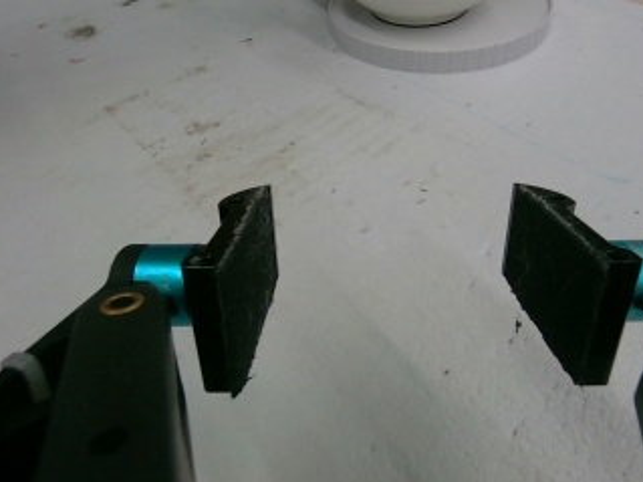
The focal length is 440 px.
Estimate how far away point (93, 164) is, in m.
0.253
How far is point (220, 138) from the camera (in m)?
0.260
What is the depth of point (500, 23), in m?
0.302
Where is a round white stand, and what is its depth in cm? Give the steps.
Position in the image: (500, 31)
Edges: (335, 36), (543, 36)
Apparent span = 543 - 335 = 208 px
Real span ~ 14.5 cm
Distance = focal length * real span / apparent span = 440 * 14.5 / 208 = 30.7 cm
